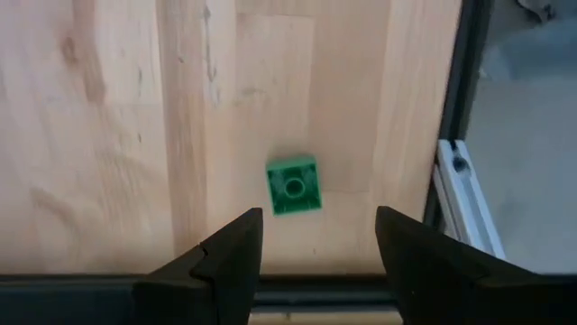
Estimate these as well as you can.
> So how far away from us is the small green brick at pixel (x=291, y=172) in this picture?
The depth is 18 cm.
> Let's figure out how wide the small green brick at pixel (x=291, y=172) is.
It's about 3 cm across.
